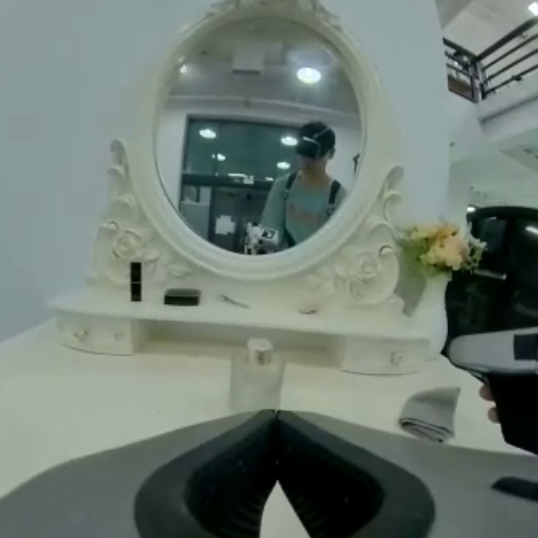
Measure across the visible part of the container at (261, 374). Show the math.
Actual size ≈ 6.0 cm
Edge pixels: (231, 373), (283, 377)
Size in pixels = sqrt((283 - 231)^2 + (377 - 373)^2) = 52 px
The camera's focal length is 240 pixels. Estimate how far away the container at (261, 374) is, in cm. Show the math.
Depth = focal length * actual size / size in pixels = 240 * 6.0 / 52 = 27.7 cm
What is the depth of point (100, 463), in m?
0.057
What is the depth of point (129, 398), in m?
0.274
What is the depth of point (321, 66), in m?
0.436
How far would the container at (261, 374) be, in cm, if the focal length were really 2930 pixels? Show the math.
Depth = focal length * actual size / size in pixels = 2930 * 6.0 / 52 = 338.1 cm
